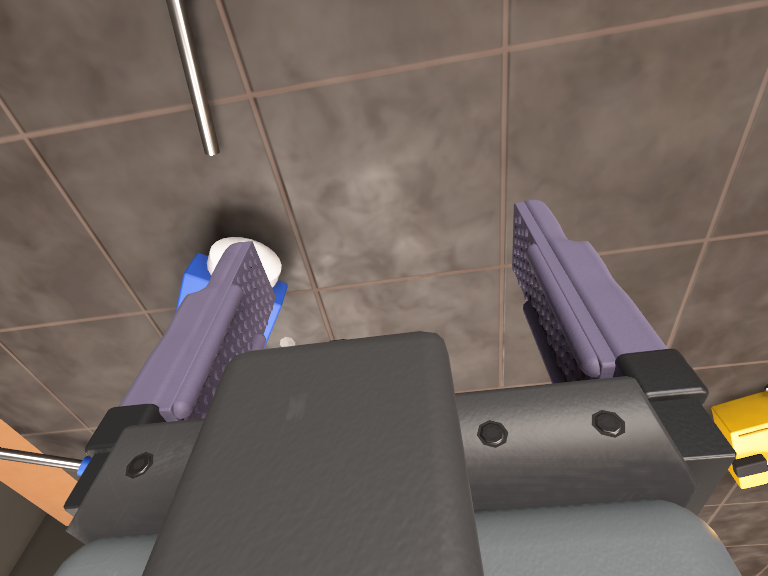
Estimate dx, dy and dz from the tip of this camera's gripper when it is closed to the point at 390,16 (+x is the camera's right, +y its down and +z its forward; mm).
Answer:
(3, -143, 80)

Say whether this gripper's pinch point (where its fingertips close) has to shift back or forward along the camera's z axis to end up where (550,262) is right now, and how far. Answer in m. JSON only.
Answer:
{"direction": "back", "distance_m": 0.043}

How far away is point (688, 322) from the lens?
15.07 inches

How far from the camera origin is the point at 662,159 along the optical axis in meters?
0.289

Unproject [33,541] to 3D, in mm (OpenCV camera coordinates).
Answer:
(-1369, 990, 1616)

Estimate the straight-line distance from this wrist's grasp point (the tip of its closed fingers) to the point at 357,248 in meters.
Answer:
0.179

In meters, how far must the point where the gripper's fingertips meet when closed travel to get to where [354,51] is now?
0.159

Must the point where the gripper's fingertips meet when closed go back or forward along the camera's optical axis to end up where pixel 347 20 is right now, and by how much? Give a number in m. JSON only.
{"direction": "forward", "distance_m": 0.081}

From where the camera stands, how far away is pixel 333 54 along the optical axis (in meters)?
0.250

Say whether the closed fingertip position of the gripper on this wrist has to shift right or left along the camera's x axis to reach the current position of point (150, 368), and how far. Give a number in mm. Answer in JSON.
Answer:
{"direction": "left", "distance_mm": 60}

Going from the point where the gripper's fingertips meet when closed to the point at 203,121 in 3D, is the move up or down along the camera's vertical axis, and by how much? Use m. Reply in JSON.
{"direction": "up", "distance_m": 0.093}

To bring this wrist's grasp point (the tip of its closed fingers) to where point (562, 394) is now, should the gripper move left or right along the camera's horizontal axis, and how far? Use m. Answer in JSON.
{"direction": "right", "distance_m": 0.030}

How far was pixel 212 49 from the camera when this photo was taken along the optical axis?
248mm

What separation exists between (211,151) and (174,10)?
0.079 m

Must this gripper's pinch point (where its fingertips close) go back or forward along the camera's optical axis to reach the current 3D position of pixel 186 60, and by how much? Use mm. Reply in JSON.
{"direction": "forward", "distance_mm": 83}

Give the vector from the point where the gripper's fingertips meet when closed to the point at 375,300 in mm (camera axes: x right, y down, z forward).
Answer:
(-8, 24, 210)

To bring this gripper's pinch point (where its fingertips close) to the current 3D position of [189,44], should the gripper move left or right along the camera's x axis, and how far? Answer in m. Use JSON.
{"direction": "left", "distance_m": 0.112}

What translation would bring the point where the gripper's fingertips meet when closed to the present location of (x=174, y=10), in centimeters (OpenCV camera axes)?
(-11.4, -13.8, 6.7)
